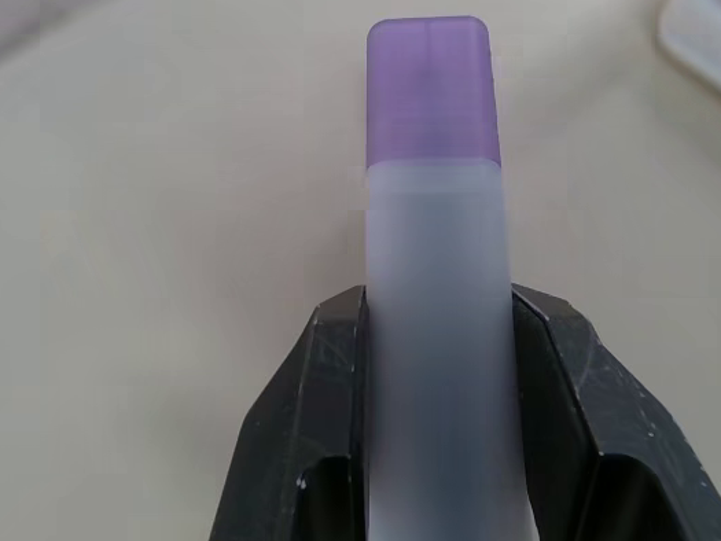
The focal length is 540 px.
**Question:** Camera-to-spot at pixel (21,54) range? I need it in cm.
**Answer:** 18 cm

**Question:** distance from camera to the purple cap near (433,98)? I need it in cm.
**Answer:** 9 cm

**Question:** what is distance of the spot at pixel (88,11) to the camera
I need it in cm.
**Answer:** 19 cm

